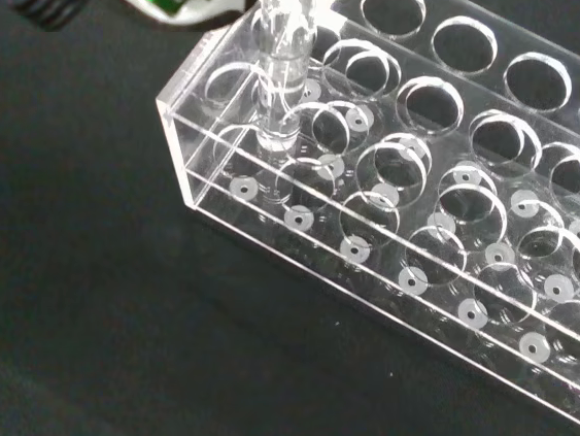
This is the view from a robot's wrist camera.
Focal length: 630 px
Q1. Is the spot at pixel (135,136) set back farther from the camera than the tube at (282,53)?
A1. Yes.

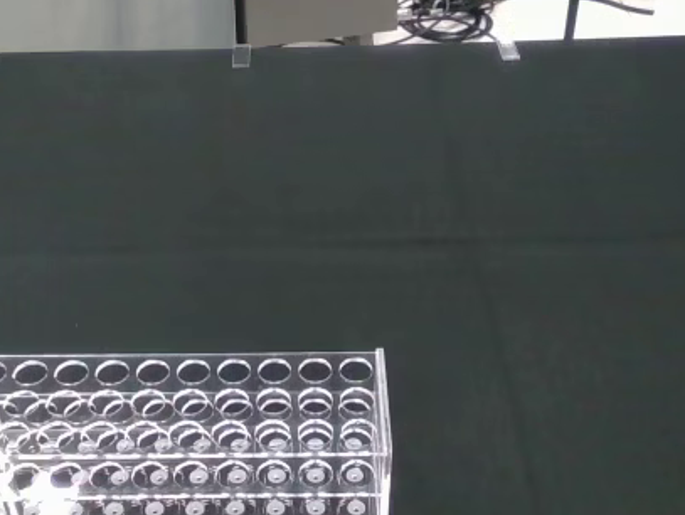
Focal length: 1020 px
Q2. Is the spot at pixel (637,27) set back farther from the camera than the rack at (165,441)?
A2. Yes.

